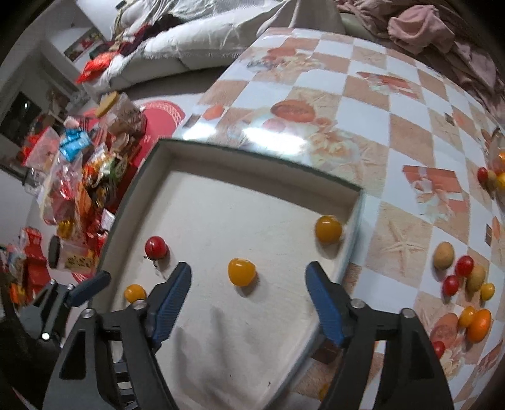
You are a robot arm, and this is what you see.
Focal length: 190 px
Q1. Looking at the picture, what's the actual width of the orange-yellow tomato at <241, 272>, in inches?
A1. 0.9 inches

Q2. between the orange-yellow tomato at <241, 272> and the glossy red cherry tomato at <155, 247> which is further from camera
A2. the glossy red cherry tomato

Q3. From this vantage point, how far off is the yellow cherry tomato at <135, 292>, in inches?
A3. 6.1 inches

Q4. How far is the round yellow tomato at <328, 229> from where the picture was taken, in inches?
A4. 5.2 inches

